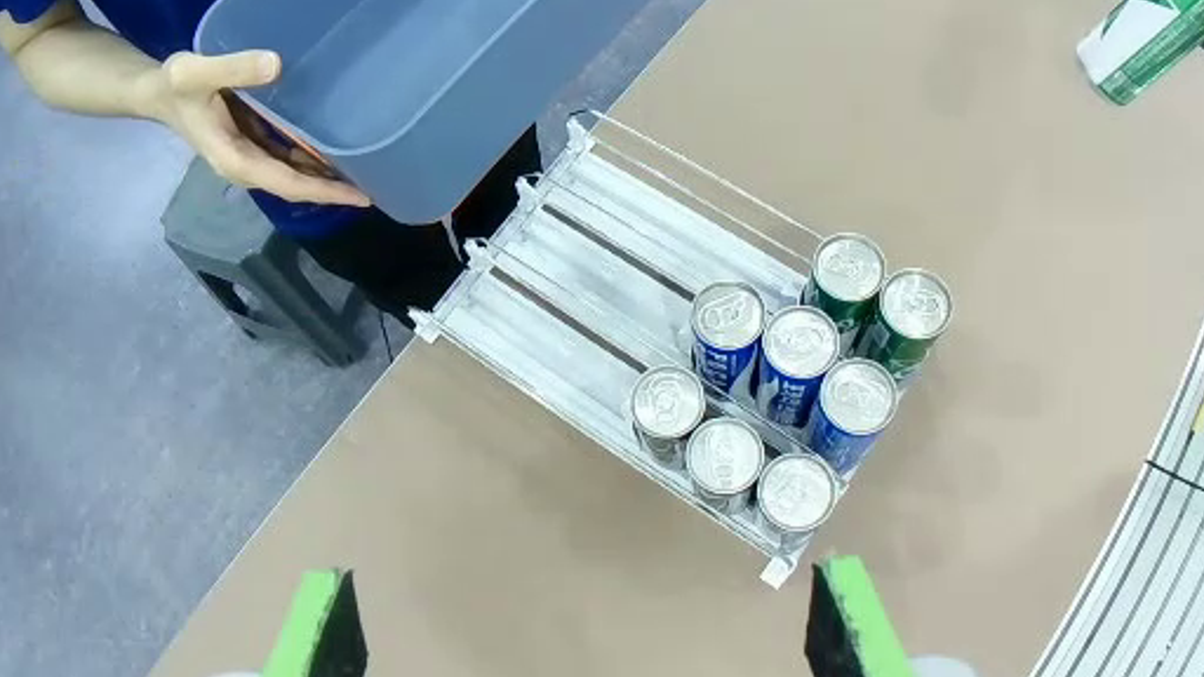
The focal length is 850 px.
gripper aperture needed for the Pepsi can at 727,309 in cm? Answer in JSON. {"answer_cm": 4.4}
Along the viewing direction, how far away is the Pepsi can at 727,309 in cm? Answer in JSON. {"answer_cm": 56.8}
